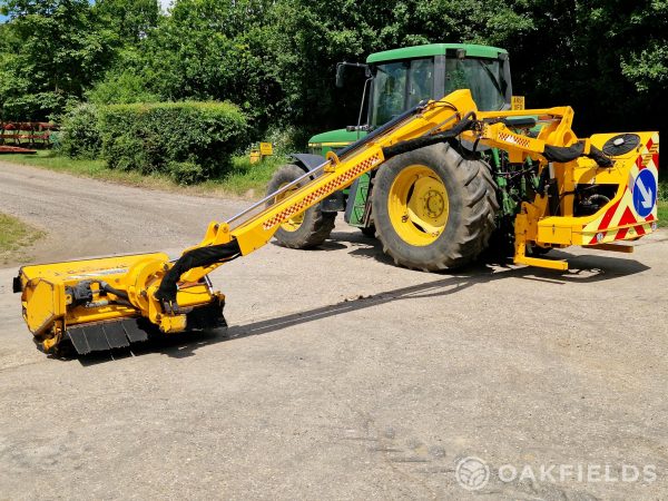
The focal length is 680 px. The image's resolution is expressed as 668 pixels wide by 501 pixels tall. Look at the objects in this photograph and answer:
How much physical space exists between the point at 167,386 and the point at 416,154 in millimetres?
4421

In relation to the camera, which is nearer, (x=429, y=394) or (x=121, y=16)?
(x=429, y=394)

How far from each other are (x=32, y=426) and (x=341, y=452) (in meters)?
1.81

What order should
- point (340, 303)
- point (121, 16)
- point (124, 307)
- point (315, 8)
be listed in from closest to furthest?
point (124, 307) → point (340, 303) → point (315, 8) → point (121, 16)

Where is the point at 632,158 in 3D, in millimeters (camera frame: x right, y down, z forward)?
(3197, -982, 7324)

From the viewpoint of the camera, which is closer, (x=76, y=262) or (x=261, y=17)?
(x=76, y=262)

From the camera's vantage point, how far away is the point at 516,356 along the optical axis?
5.02 metres

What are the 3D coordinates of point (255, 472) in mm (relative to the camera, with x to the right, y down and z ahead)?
(-387, 1095, 3377)

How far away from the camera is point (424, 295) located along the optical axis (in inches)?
275

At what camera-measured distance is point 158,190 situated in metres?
17.8

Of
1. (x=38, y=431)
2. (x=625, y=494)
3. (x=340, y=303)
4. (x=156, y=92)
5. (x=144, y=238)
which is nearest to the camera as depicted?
(x=625, y=494)

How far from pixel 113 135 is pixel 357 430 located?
704 inches

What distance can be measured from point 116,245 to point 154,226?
70.8 inches

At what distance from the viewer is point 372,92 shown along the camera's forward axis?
943 centimetres

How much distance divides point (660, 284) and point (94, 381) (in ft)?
18.6

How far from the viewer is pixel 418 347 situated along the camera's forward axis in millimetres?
5281

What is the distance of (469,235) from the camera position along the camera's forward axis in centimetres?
736

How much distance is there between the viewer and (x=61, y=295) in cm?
489

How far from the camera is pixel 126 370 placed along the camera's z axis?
16.1ft

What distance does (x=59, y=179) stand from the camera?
63.8 ft

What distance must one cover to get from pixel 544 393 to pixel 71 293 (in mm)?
3334

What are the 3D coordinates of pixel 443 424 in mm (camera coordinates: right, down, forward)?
(621, 986, 3877)

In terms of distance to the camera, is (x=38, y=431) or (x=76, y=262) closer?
(x=38, y=431)
